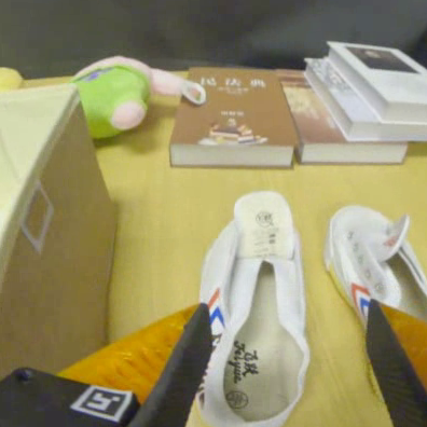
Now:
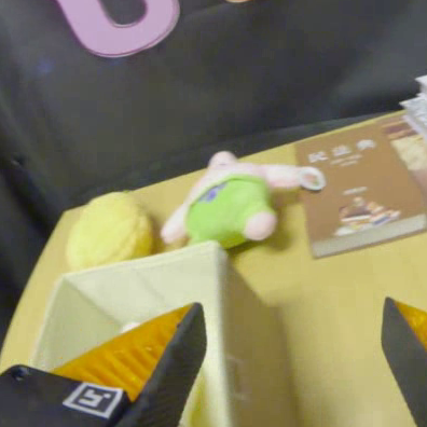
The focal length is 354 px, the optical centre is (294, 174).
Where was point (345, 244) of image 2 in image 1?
[206, 157]
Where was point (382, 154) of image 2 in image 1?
[269, 94]
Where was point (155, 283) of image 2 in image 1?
[4, 127]
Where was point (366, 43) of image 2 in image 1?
[292, 6]
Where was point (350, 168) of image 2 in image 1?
[235, 96]
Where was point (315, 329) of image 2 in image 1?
[149, 231]
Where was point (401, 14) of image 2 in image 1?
out of view
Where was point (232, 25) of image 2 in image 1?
out of view
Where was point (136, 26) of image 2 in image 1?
out of view
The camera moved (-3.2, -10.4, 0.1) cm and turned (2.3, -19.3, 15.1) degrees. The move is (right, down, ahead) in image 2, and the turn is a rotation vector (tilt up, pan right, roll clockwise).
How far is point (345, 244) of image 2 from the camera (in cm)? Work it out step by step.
In image 1: (206, 157)
Lens distortion: too large to triangulate
Depth by eye ≈ 46.6 cm
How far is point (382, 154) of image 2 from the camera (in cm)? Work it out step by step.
In image 1: (269, 94)
Lens distortion: too large to triangulate
Depth by eye ≈ 58.8 cm
